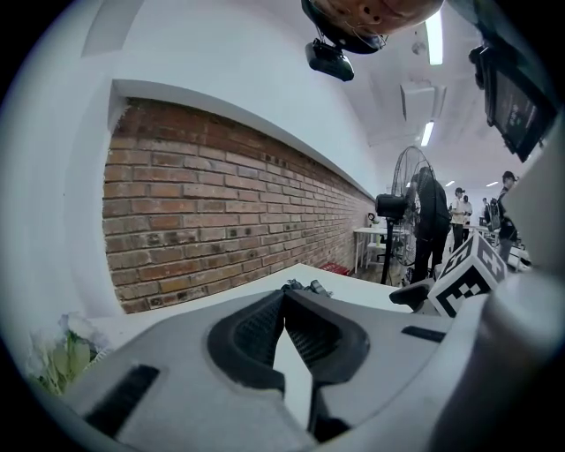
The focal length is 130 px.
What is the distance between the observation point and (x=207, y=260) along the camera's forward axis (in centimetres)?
49.5

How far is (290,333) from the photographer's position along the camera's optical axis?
0.091m

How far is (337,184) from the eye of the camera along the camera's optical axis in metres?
1.455

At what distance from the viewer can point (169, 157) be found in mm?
380

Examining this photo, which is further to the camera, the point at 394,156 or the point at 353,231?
the point at 394,156

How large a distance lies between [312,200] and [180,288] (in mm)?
1002

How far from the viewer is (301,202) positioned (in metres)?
0.949

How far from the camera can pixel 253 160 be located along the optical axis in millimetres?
655

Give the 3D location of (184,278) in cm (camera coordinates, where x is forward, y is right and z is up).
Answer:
(42.6, -37.8, -21.7)

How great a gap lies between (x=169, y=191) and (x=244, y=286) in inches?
16.96

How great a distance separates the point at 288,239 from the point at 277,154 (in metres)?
0.540

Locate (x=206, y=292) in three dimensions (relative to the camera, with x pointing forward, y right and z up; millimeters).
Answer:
(481, -324, -298)

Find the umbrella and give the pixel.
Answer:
(300, 285)

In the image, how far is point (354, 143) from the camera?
1653 millimetres

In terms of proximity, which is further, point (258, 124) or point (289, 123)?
point (289, 123)

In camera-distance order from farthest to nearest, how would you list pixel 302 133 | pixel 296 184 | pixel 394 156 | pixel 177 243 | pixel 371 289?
pixel 394 156, pixel 296 184, pixel 302 133, pixel 177 243, pixel 371 289

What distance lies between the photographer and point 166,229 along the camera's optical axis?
38.7 centimetres

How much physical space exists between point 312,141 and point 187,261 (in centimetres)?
96.2
